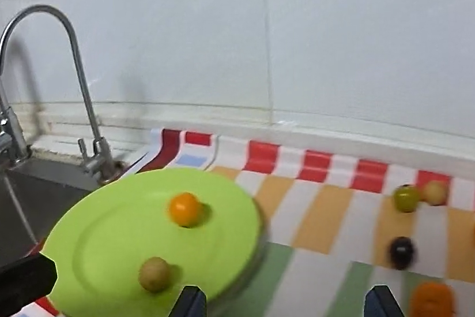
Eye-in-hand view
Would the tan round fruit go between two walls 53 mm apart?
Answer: Yes.
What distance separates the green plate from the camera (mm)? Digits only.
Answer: 328
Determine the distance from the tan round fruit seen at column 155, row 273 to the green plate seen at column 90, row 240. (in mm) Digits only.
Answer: 116
